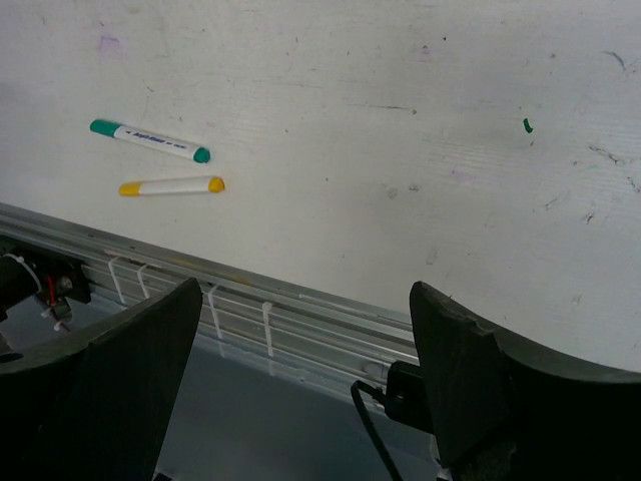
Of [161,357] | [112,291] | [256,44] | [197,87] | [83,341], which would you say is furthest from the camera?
[112,291]

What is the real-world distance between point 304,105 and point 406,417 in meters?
0.286

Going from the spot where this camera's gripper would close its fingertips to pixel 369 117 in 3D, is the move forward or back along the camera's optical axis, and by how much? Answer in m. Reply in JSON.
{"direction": "forward", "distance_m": 0.096}

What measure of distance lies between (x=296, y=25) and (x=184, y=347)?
0.655 feet

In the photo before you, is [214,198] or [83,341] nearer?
[83,341]

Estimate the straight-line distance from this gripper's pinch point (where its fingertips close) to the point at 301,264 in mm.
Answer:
183

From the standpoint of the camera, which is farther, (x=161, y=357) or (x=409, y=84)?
(x=409, y=84)

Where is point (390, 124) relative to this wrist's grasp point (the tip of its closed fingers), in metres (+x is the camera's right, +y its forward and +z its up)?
(0.049, 0.093, 0.092)

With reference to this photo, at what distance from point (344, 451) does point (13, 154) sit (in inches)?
19.79

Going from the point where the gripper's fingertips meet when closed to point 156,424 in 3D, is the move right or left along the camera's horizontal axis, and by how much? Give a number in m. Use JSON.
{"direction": "left", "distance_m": 0.041}

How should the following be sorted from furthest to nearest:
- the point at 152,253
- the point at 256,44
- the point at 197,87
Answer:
the point at 152,253 > the point at 197,87 > the point at 256,44

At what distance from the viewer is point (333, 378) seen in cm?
39.1

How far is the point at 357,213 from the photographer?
284mm

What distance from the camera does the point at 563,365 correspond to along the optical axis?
0.073 m

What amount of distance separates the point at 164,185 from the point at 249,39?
0.154 metres

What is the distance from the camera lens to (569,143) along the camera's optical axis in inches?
8.13

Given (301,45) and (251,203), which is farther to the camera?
(251,203)

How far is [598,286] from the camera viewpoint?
0.236 m

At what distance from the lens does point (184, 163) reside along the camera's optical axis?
0.331 metres

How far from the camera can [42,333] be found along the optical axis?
0.664 m

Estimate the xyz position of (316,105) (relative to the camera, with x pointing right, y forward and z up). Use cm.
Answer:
(-0.2, 25.7, 9.2)

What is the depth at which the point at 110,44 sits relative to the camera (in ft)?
0.994

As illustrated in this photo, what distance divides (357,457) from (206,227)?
30.7 centimetres

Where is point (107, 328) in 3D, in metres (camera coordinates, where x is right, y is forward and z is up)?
(-0.052, 0.095, -0.020)

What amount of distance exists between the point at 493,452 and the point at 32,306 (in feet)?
2.433

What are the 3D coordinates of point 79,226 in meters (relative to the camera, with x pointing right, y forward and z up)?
(-0.283, 0.457, 0.023)

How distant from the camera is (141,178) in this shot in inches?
14.35
